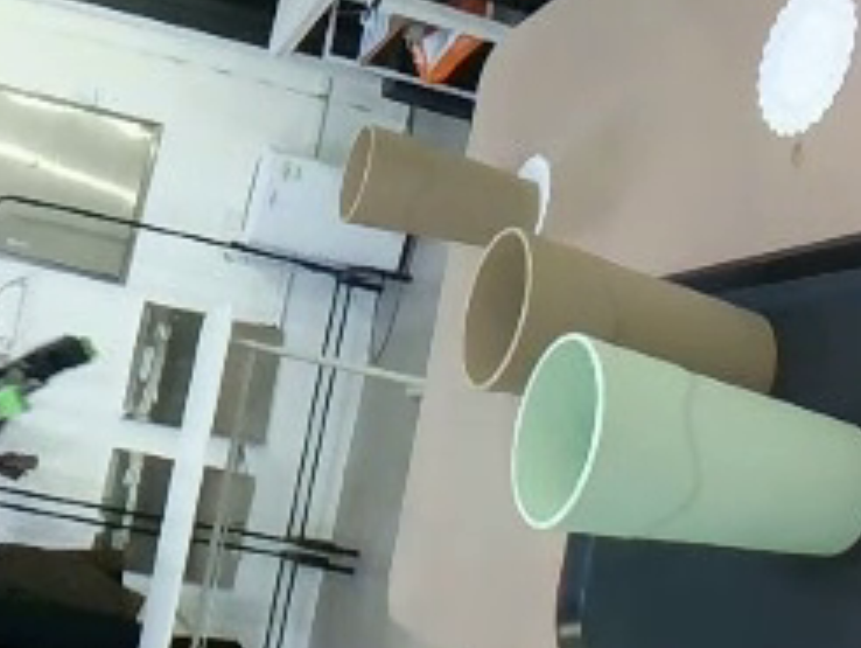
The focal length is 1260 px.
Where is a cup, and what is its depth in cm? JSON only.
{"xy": [635, 450], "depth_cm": 51.0}
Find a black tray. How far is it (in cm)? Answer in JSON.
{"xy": [705, 635], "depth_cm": 68.0}
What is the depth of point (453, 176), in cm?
103.3
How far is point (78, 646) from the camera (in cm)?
386.5
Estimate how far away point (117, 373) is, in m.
4.338
